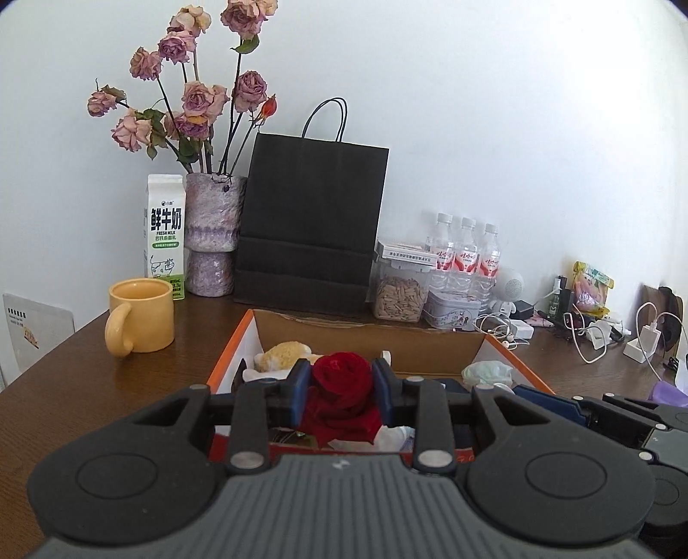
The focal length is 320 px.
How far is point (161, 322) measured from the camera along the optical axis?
0.374 metres

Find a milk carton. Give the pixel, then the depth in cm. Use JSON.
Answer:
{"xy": [164, 234], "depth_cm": 50.8}

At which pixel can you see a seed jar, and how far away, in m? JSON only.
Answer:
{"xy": [400, 293], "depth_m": 0.616}

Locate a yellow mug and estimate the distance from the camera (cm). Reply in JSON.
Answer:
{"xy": [140, 316], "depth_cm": 34.6}

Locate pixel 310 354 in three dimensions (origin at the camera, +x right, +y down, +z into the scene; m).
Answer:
(-0.033, 0.070, 0.327)

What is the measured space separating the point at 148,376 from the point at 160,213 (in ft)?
1.001

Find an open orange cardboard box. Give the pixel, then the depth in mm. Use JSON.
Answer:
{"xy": [366, 344], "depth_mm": 410}

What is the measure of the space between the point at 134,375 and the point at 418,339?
363mm

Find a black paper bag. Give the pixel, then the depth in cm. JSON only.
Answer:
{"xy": [312, 224], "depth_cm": 58.0}

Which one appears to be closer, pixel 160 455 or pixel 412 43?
pixel 160 455

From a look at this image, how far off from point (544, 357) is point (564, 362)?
0.050 meters

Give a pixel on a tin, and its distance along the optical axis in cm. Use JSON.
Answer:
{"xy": [452, 308], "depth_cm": 61.6}

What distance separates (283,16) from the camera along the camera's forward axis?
0.545 metres

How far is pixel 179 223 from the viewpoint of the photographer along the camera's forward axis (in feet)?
1.706

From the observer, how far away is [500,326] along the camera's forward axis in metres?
0.634

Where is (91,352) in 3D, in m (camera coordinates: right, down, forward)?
(-0.336, 0.087, 0.327)

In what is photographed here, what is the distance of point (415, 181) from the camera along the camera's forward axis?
0.676 m

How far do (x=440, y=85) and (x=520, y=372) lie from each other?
0.638 meters

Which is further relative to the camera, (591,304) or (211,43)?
(591,304)

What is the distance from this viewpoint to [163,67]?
0.549m

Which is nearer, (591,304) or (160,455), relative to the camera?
(160,455)

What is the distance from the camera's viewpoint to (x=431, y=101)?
0.627 m

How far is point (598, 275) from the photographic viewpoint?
74.6cm
